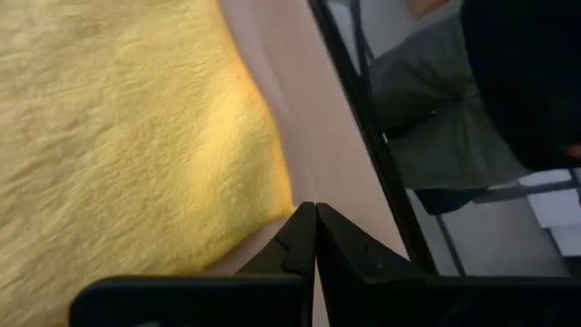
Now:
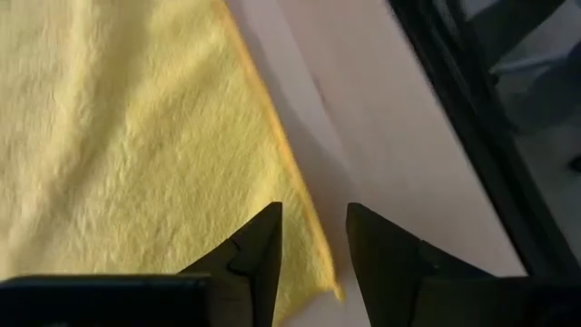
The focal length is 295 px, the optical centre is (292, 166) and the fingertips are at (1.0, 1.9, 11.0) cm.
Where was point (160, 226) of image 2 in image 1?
[78, 118]
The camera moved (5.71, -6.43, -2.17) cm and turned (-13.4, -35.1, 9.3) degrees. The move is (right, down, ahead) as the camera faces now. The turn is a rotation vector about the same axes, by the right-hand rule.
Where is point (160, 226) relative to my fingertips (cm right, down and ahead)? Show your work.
Same point in image 1: (78, 118)
Lens distortion: small
Corrected for the turn = (78, 118) rotated by (13.4, 35.1, -9.3) degrees = (274, 76)
Parallax in y = 76 - 226 = -150 px
Pixels from centre = 76 - 166 = -90 px
Depth = (focal length · move down - pixels from centre · move ahead) / parallax = (295 · (-6.43) - (-90) · (-2.17)) / (-150) = (-1896.85 - 195.3) / (-150) = -2092.15 / (-150) = 13.9 cm
Right of the camera = (x - centre x) · depth / focal length = (160 - 292) · 13.9 / 295 = -6.2 cm
Down from the camera = (y - centre y) · depth / focal length = (226 - 166) · 13.9 / 295 = 2.8 cm
Offset = (right, down, depth) - fingertips = (-6.2, 2.8, 13.9) - (1.0, 1.9, 11.0) = (-7.2, 0.9, 2.9) cm
Between the fingers? no
